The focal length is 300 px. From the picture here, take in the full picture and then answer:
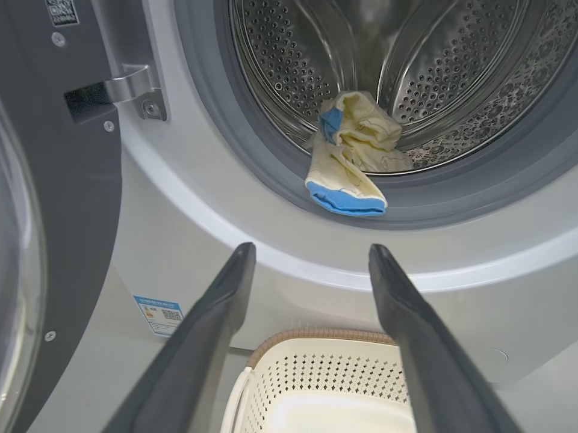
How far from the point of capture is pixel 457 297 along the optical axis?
0.31 metres

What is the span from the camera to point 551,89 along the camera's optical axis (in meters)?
0.25

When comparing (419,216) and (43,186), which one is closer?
(43,186)

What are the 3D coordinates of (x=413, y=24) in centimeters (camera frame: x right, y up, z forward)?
(20.4, 31.6, 45.5)

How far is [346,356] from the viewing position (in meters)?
0.39

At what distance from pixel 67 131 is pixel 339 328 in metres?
0.34

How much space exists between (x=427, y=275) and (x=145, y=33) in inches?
13.26

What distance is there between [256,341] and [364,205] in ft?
0.92

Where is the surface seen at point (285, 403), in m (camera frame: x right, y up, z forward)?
(-0.004, -0.276, 0.439)

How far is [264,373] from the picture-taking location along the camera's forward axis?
38.8cm

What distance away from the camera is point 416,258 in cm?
30.6

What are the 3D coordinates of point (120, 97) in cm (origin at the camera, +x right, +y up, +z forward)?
(-11.8, 8.4, 21.0)

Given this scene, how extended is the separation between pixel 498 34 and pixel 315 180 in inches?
18.07

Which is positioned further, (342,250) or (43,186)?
(342,250)

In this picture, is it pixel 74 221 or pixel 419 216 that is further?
pixel 419 216

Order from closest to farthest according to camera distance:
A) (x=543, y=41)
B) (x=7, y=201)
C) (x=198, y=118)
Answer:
(x=7, y=201), (x=198, y=118), (x=543, y=41)

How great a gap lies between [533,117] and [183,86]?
1.027ft

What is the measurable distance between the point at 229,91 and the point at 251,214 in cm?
11.2

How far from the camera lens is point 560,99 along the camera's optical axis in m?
0.23

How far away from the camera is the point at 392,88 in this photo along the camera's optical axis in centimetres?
53.0

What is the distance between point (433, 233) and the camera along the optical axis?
0.28 meters

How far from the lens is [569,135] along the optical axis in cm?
20.3

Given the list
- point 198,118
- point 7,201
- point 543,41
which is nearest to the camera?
point 7,201
